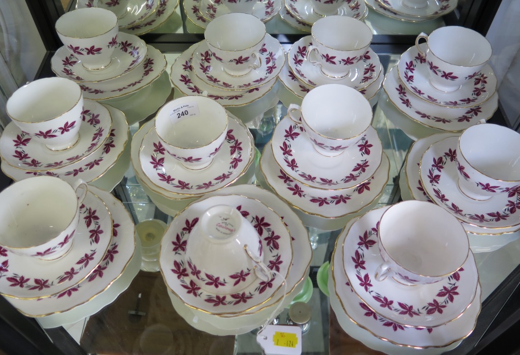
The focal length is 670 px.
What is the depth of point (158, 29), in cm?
90.6
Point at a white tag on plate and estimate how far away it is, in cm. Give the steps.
Position in the image: (281, 339)
Edges: (256, 338), (301, 341)
Size in pixels = √((301 - 256)² + (341 - 338)²) = 45 px
True size ≈ 4.6 cm
Distance from the camera = focal length × true size / size in pixels = 670 × 4.6 / 45 = 68.5 cm
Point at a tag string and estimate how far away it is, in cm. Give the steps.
Position in the image: (277, 307)
Edges: (263, 338), (284, 277)
Size in pixels = √((284 - 263)² + (338 - 277)²) = 65 px
True size ≈ 6.6 cm
Distance from the camera = focal length × true size / size in pixels = 670 × 6.6 / 65 = 68.0 cm
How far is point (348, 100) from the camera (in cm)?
75.7
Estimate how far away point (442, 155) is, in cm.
74.9
